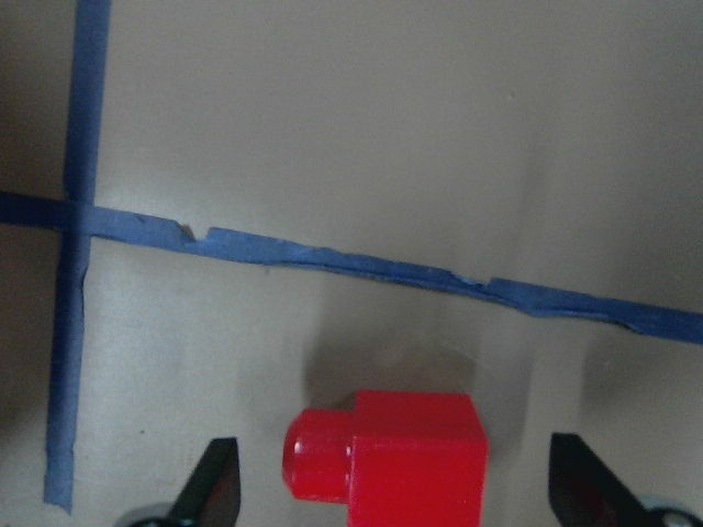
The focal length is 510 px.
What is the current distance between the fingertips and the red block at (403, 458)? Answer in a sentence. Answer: The red block at (403, 458) is located 2.3 centimeters from the end effector's fingertips.
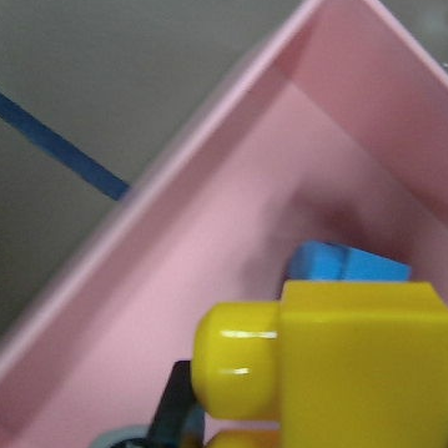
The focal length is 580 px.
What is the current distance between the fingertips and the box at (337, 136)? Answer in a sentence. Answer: The box at (337, 136) is located 17.0 centimeters from the end effector's fingertips.
